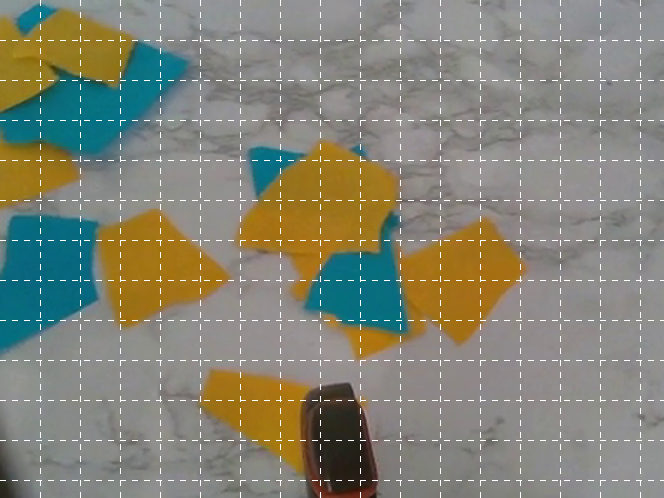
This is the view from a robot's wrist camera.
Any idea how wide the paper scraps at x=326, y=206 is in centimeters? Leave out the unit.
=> 6.7
